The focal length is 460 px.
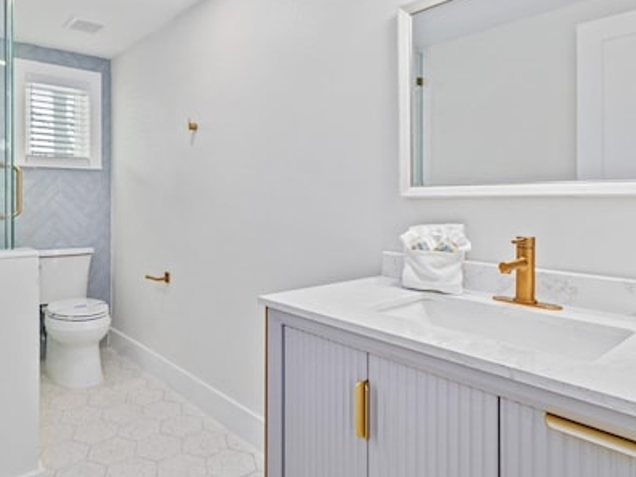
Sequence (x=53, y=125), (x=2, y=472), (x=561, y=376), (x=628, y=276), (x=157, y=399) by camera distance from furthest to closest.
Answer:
(x=53, y=125) > (x=157, y=399) > (x=2, y=472) > (x=628, y=276) > (x=561, y=376)

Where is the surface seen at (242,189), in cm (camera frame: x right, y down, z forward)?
(-40, -25, 230)

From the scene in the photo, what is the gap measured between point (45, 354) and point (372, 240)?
2657 mm

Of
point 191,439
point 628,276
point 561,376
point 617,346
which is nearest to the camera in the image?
point 561,376

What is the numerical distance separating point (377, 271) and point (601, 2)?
3.27 ft

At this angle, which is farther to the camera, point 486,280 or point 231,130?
point 231,130

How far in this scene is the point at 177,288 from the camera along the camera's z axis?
9.10 feet

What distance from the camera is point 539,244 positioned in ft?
4.57

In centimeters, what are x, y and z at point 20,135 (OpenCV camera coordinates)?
(-216, -75, 297)

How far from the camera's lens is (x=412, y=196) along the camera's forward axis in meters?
1.63

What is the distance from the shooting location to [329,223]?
1911 millimetres

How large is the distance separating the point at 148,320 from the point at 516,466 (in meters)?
2.67

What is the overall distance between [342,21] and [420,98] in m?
0.49

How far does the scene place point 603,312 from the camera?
1274mm

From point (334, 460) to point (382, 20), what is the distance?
145 centimetres

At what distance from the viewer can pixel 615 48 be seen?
126cm

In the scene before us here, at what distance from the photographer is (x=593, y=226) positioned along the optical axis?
1309mm

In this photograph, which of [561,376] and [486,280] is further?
[486,280]

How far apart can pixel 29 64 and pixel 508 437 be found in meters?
3.59

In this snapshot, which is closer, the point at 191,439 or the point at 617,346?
the point at 617,346

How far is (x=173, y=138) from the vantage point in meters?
2.76

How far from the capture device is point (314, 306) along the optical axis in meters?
1.21

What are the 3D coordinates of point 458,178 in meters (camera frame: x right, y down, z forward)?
(0.43, -0.19, 1.55)
